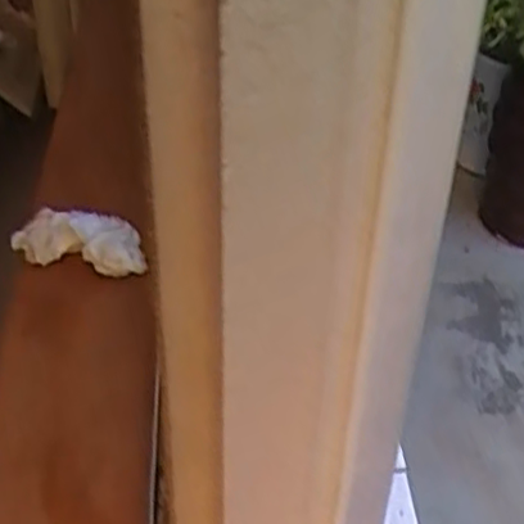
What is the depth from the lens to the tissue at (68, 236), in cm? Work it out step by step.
Edges: (10, 238), (146, 261)
True size across the view: about 10.5 cm
Apparent size = sqrt((146 - 10)^2 + (261 - 238)^2) = 138 px
Focal length: about 840 px
Depth = focal length * true size / apparent size = 840 * 10.5 / 138 = 63.9 cm
